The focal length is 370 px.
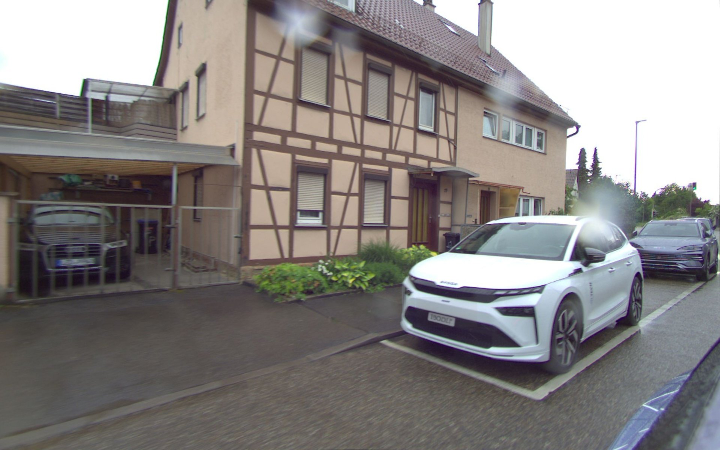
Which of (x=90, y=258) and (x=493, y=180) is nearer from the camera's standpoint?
(x=90, y=258)

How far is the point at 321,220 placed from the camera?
8935 millimetres

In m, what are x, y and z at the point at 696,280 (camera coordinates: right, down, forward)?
(9.06, 1.53, 9.88)

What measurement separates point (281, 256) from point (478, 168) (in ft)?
25.3

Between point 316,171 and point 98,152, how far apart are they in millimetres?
4180

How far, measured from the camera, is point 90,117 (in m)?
10.8

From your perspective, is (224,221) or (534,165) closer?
(224,221)

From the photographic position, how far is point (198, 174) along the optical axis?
10.4m

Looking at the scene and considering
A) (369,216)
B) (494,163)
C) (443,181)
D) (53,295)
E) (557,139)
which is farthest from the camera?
(557,139)

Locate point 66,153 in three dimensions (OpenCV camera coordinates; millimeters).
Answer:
(-4625, -1028, 5961)

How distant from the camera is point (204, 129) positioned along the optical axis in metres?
9.97

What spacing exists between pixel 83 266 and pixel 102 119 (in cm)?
803

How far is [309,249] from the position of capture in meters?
8.67

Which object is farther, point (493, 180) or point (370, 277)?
point (493, 180)

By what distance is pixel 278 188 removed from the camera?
8.15 m

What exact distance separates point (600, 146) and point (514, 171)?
2557 inches

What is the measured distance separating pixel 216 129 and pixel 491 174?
9174mm

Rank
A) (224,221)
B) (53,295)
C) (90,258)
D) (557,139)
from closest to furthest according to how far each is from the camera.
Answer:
(53,295)
(90,258)
(224,221)
(557,139)

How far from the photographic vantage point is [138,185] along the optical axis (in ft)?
39.9

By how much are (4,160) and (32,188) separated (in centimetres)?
514

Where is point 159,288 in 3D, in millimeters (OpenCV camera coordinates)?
(-3544, 1177, 6739)

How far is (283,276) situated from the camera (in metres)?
6.49

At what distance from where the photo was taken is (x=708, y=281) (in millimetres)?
9740
